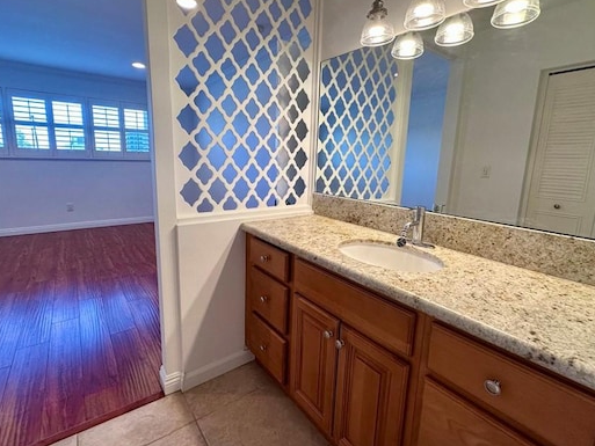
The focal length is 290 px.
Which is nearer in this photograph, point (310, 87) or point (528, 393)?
point (528, 393)

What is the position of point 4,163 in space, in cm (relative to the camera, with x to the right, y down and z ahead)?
(-413, -84, 393)

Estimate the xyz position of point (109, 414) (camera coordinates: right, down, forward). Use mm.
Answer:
(-905, 913, 1425)

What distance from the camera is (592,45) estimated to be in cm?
90

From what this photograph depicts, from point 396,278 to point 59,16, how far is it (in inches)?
139

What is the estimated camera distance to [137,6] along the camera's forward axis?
2.29 m

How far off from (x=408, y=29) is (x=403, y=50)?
108 millimetres

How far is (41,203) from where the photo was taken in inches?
168

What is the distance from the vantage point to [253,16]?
1437 mm

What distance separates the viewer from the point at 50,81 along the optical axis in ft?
13.3

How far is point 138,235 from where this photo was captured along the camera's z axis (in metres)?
4.37

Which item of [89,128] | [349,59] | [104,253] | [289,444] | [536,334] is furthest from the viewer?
[89,128]

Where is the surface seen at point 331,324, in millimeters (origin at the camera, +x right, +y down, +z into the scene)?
(124, 381, 1128)

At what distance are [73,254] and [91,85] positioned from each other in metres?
2.73

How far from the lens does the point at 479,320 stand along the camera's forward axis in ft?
2.26

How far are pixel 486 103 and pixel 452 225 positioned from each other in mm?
496

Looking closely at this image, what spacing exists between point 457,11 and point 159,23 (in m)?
1.23

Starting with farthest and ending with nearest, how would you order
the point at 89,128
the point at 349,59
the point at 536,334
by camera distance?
1. the point at 89,128
2. the point at 349,59
3. the point at 536,334

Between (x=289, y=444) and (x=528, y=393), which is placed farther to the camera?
(x=289, y=444)

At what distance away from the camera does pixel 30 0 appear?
218 cm

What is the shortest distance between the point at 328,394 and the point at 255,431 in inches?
18.1

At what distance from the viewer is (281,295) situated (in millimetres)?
1379

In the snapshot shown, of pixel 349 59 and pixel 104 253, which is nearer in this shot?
pixel 349 59
